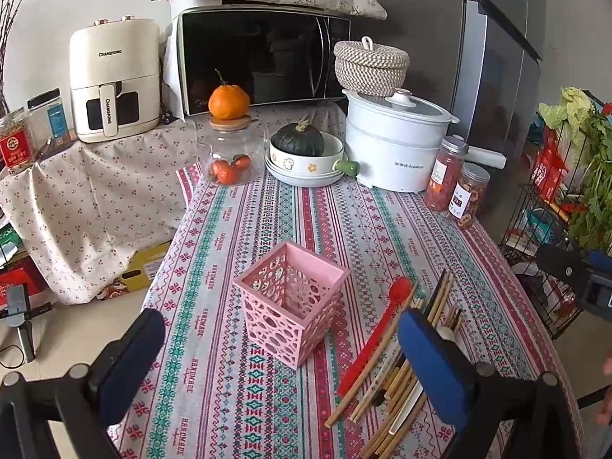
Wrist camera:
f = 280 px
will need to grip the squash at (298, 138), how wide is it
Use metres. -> I'd say 0.098 m.
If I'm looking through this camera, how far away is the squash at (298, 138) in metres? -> 0.503 m from the camera.
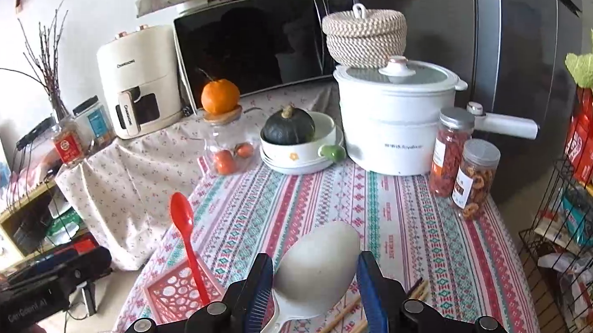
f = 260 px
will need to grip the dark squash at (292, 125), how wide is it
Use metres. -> I'd say 0.095 m.
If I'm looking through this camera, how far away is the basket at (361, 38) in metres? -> 0.389 m from the camera.
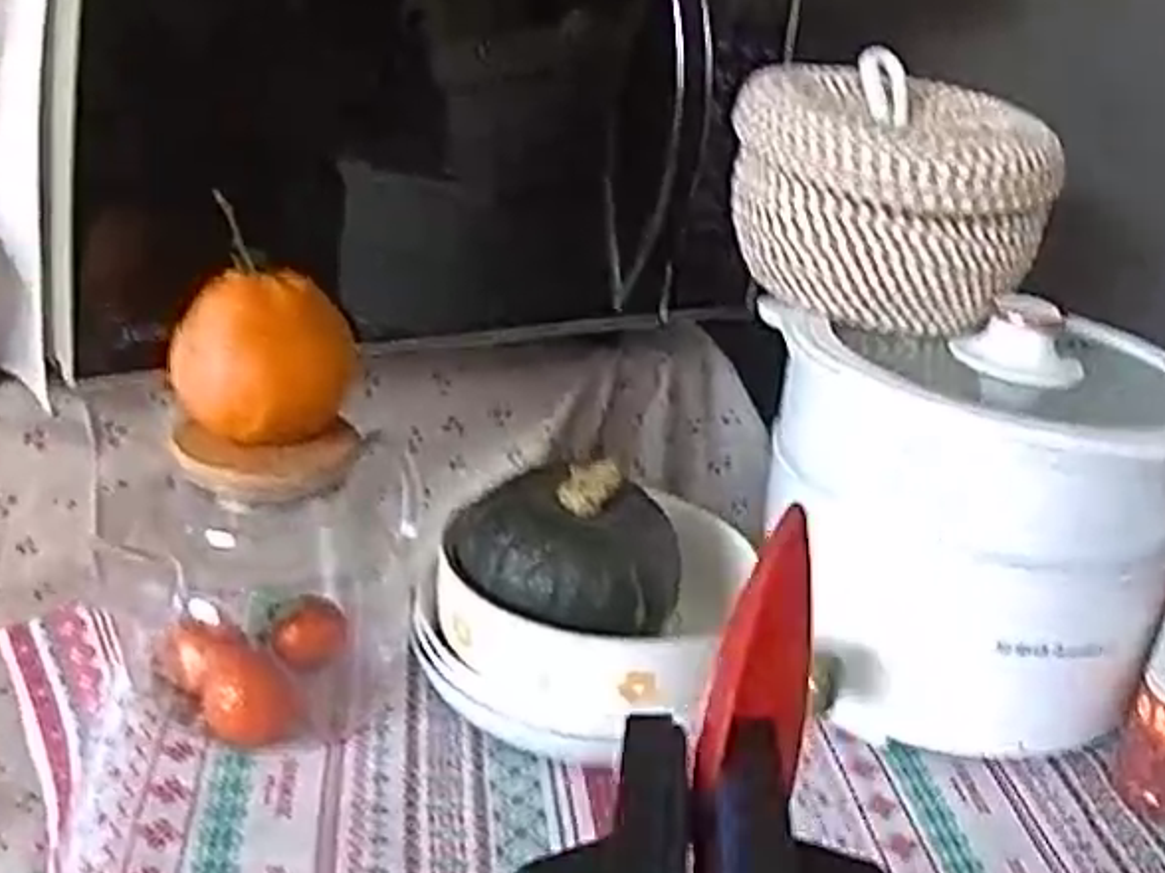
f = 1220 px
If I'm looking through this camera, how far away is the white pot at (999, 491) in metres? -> 0.502 m from the camera.
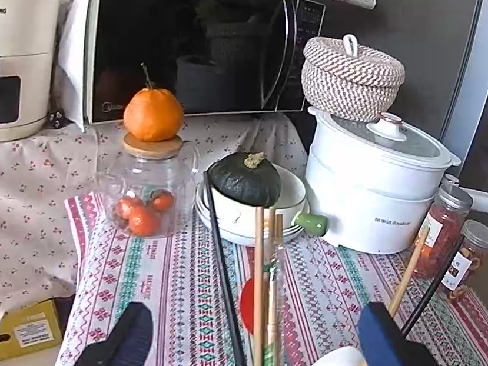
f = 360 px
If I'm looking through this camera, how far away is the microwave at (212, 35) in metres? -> 0.543 m from the camera.
